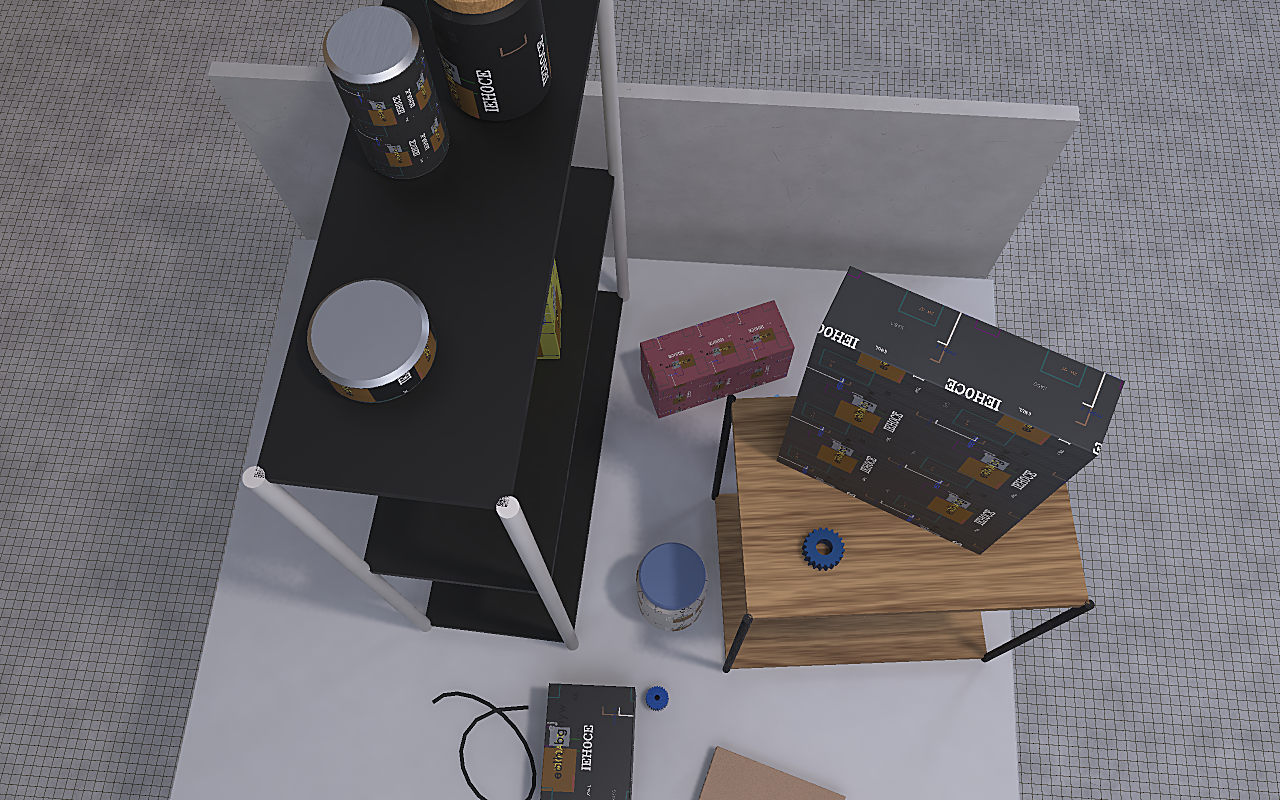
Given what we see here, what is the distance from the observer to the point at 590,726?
116.6 cm

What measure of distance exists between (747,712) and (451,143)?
0.746 meters

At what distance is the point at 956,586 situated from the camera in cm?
96.4

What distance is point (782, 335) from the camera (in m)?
1.320

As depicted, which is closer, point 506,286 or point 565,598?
point 506,286

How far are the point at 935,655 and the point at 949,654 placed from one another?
0.054 ft

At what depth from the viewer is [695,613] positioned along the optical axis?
48.30 inches

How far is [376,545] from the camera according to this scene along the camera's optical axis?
40.14 inches

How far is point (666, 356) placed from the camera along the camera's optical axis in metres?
1.312

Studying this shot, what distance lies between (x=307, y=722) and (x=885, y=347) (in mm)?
859

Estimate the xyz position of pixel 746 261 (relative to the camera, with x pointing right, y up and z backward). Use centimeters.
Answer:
(15.2, 19.7, -153.2)

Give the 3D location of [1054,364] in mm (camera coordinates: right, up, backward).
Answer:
(284, 24, -735)

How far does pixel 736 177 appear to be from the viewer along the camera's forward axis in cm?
133.7

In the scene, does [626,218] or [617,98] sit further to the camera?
[626,218]

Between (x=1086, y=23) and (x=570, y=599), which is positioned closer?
(x=570, y=599)

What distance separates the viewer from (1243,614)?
2053 millimetres

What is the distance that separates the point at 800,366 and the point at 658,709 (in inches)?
18.70
